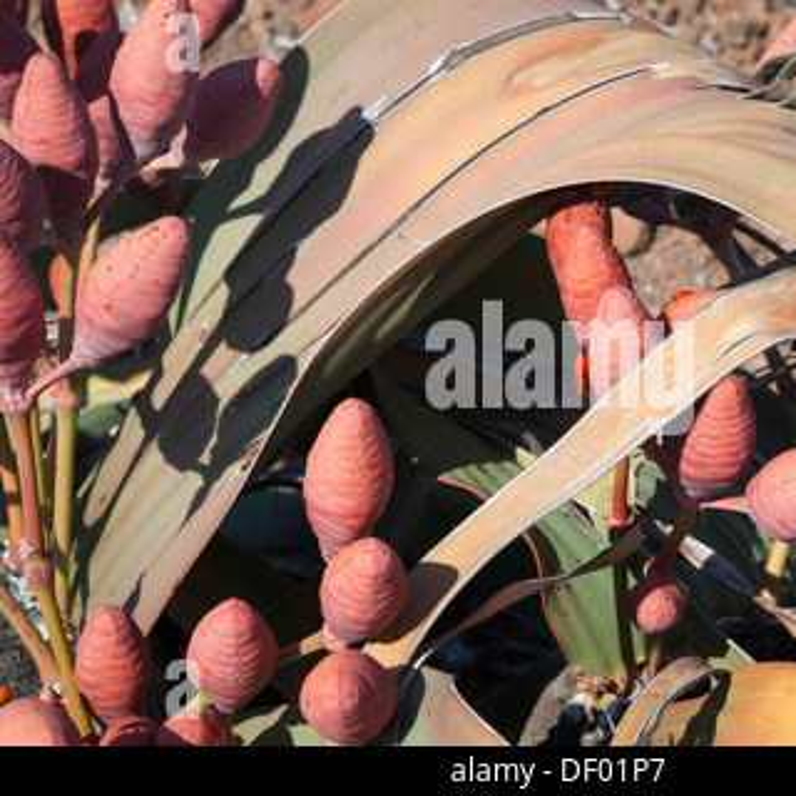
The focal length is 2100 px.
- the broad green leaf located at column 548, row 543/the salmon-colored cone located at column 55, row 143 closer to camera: the salmon-colored cone
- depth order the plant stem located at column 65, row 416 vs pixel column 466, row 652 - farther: pixel column 466, row 652
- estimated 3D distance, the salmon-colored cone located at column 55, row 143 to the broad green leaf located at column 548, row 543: 19 centimeters
